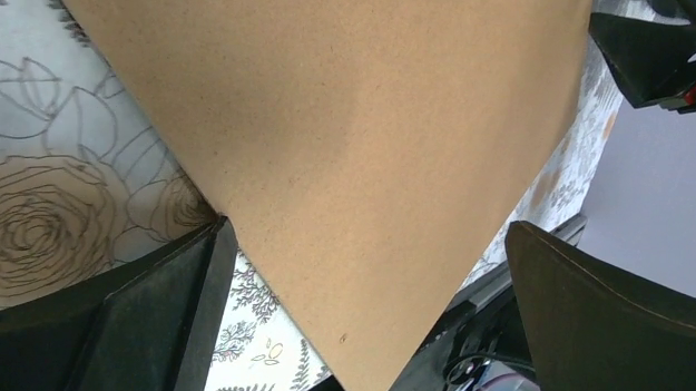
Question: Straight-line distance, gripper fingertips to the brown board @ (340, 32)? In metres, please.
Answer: About 0.07 m

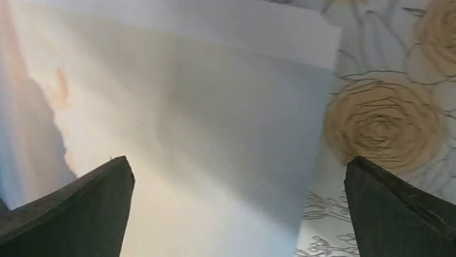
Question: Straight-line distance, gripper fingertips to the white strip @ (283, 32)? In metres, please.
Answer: About 0.05 m

